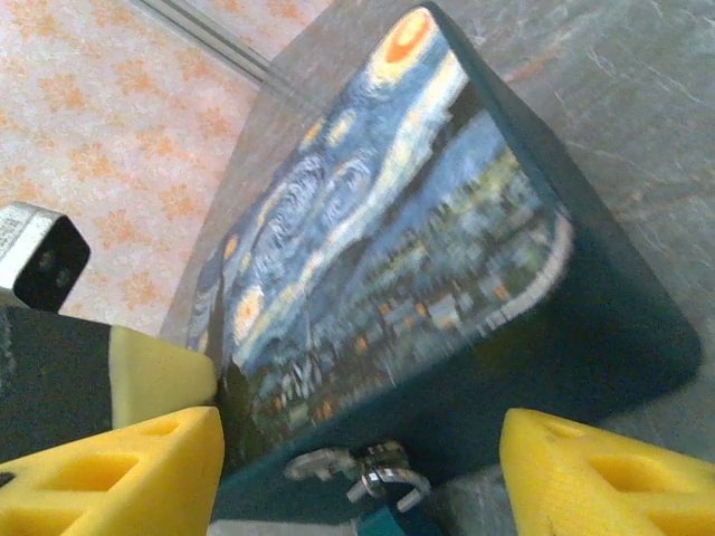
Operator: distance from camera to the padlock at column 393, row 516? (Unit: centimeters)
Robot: 14.2
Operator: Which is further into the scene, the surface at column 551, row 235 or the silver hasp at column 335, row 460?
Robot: silver hasp at column 335, row 460
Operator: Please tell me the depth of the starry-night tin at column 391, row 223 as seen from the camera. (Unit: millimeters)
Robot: 111
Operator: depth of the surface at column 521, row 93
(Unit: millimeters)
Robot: 204
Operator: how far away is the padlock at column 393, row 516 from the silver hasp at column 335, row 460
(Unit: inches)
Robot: 1.8
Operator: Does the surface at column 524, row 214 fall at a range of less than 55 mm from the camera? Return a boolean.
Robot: False
